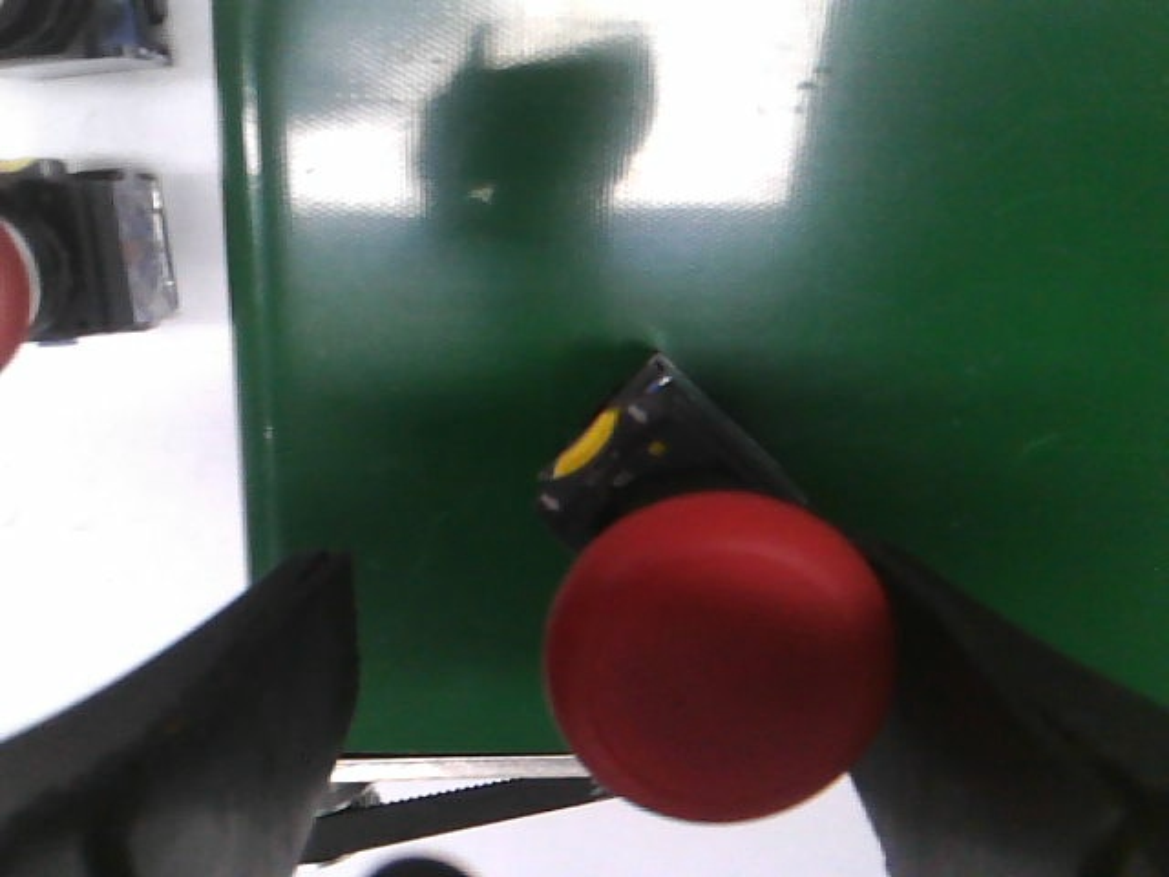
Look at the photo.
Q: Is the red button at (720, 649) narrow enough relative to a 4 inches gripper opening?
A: yes
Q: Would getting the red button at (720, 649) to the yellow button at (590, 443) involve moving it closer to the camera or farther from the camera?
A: farther
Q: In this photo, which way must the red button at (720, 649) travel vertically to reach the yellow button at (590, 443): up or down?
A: up
